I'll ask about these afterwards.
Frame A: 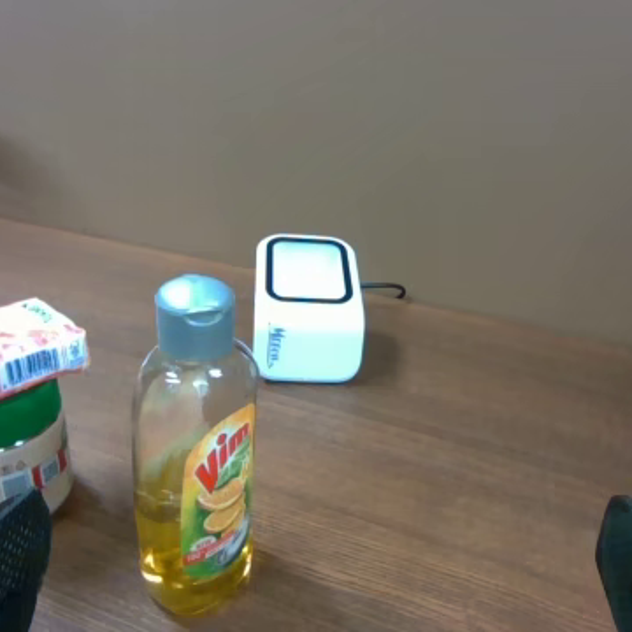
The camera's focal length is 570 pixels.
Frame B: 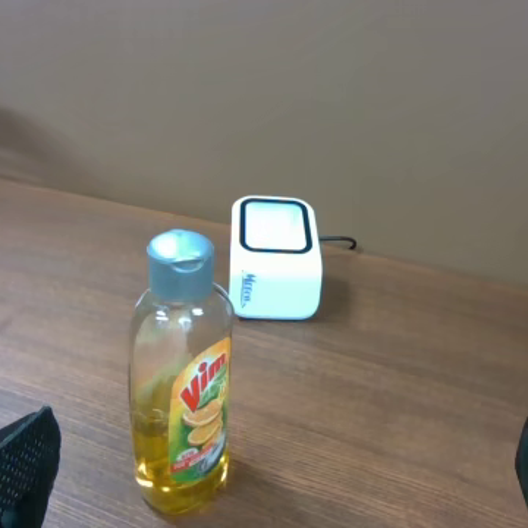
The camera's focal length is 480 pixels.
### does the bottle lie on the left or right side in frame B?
left

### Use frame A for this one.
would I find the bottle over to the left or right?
left

